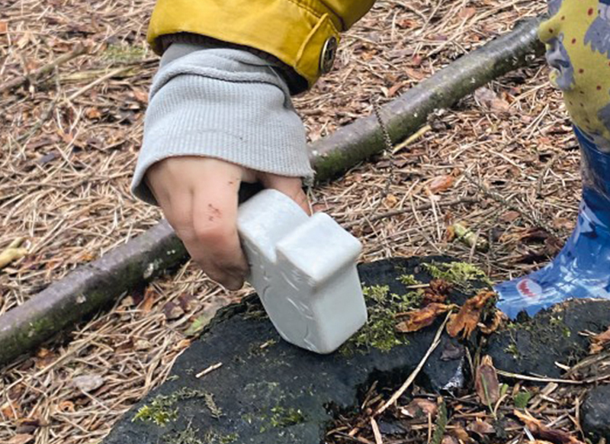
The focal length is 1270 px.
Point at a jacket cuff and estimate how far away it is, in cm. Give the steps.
Pixel: (222, 117)
Edge pixels: (147, 111), (301, 123)
Size in the image = √((301 − 147)² + (123 − 111)²) = 154 px
Physical size ≈ 7.0 cm
Depth = focal length × physical size ÷ size in the image = 1270 × 7.0 ÷ 154 = 57.7 cm
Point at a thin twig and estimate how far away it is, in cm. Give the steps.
Pixel: (416, 208)
Edge pixels: (343, 223), (477, 197)
Size in the image = √((477 − 343)² + (223 − 197)²) = 136 px
Physical size ≈ 9.2 cm
Depth = focal length × physical size ÷ size in the image = 1270 × 9.2 ÷ 136 = 85.9 cm
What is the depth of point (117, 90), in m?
1.09
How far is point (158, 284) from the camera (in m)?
0.86
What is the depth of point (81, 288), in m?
0.82
